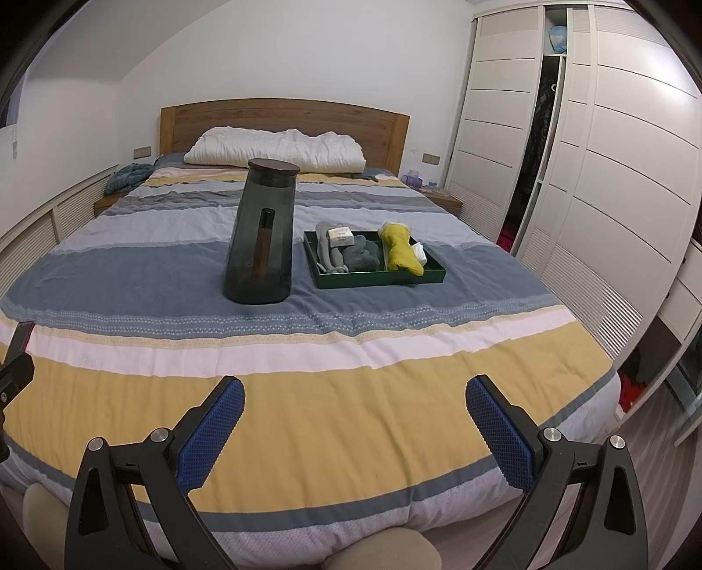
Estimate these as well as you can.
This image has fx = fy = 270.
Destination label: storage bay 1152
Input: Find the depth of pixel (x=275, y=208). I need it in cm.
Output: Maybe 39.7 cm.
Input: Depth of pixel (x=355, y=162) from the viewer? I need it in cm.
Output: Around 137.2 cm.
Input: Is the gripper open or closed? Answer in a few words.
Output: The gripper is open.
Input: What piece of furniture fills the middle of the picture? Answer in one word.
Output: Bed
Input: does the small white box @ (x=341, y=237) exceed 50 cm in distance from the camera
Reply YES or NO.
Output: YES.
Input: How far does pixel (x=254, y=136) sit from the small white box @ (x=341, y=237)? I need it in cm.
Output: approx 115.5 cm
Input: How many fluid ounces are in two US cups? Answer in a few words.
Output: 16 fluid ounces
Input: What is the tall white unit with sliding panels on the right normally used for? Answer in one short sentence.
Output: It is normally used for storing clothes.
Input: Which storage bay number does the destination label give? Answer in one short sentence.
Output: The label gives storage bay 1152.
